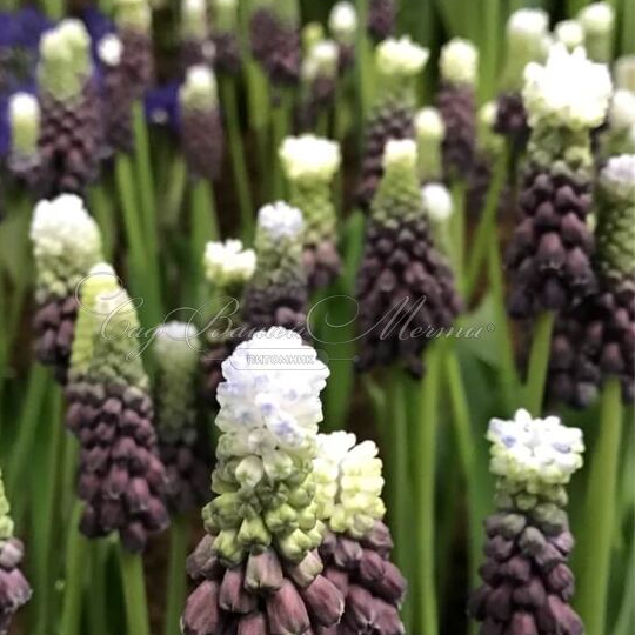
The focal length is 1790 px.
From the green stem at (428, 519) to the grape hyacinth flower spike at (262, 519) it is 15 centimeters.
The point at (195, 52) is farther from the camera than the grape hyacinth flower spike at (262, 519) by 31 centimeters.
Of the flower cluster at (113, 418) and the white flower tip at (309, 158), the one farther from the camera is the white flower tip.
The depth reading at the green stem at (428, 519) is 45 centimeters.
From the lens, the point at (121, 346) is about 39 centimeters away.
